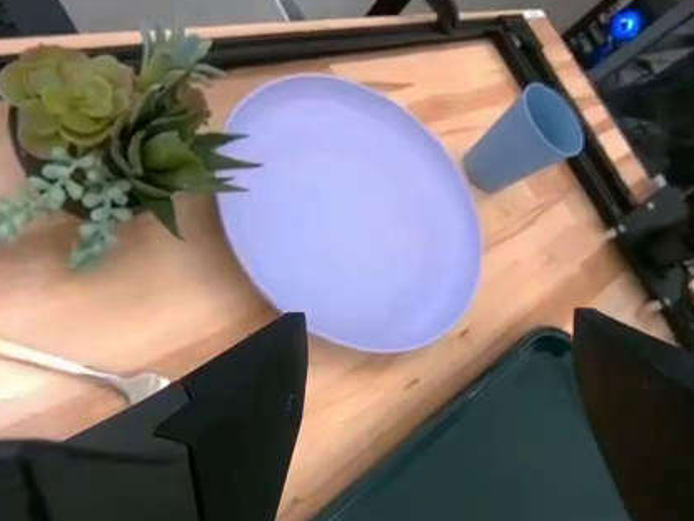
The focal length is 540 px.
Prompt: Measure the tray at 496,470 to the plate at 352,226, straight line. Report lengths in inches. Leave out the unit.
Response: 9

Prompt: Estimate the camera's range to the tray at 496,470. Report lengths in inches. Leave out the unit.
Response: 18

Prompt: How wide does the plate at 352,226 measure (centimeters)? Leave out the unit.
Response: 25

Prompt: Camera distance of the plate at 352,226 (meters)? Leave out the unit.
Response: 0.47

